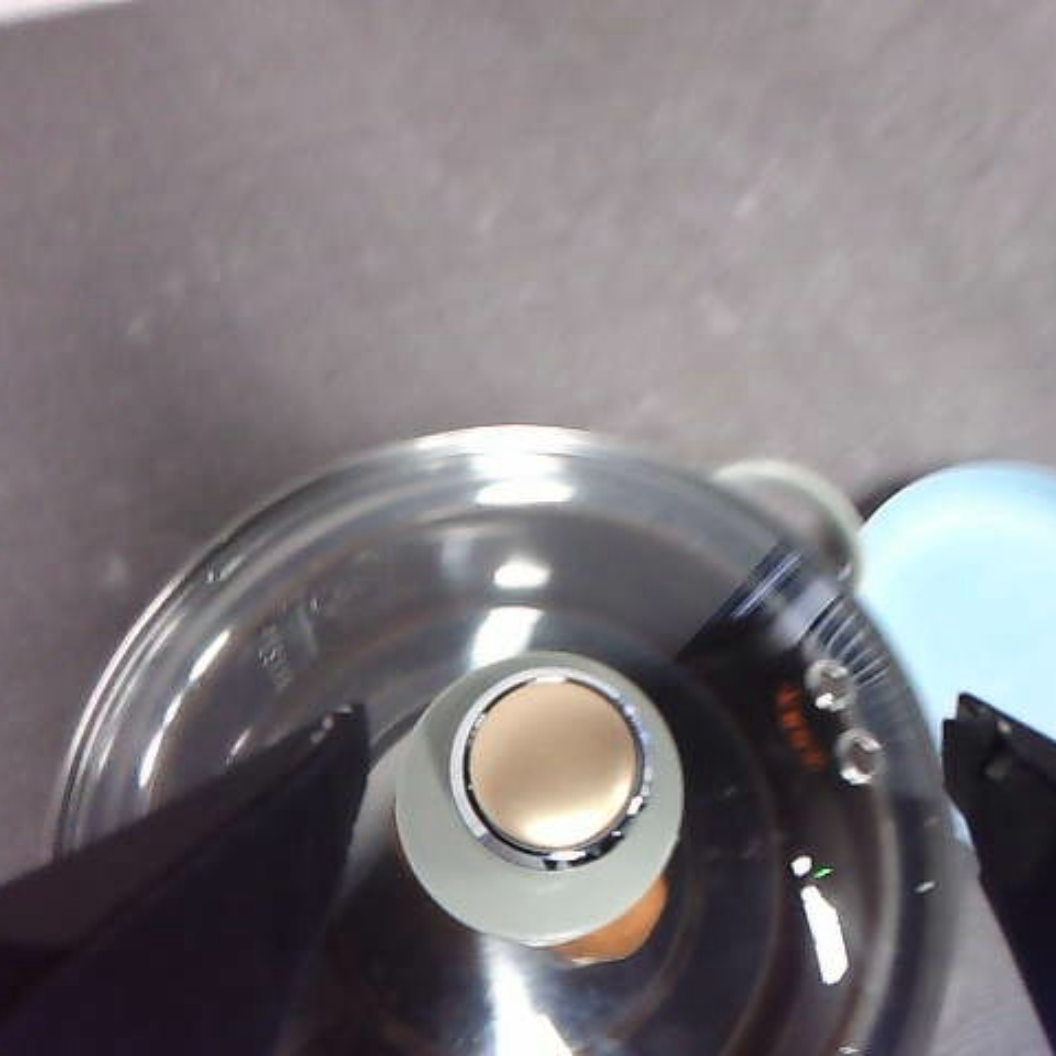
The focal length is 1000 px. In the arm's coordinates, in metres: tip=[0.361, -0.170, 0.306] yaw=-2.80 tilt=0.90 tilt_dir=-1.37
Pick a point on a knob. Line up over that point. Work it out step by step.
Knob: at (557, 771)
Spot straight below the gripper: (582, 888)
Error right in the image ~ -0.006 m
Error up in the image ~ 0.024 m
Image right, in the arm's axes = (cos(yaw), sin(yaw)) = (cos(-2.80), sin(-2.80)) = (-0.942, -0.335)
Image up, in the arm's axes = (-sin(yaw), cos(yaw)) = (0.335, -0.942)
Move = error right * image right + error up * image up = -0.006 * (-0.942, -0.335) + 0.024 * (0.335, -0.942) = (0.014, -0.021) m
New position = tip + move = (0.361, -0.170) + (0.014, -0.021) = (0.375, -0.191) m
Distance to move = sqrt(0.014**2 + (-0.021)**2) = 0.025 m
Lined up before the move (within 0.02 m)? 0.025 >= 0.02, so no
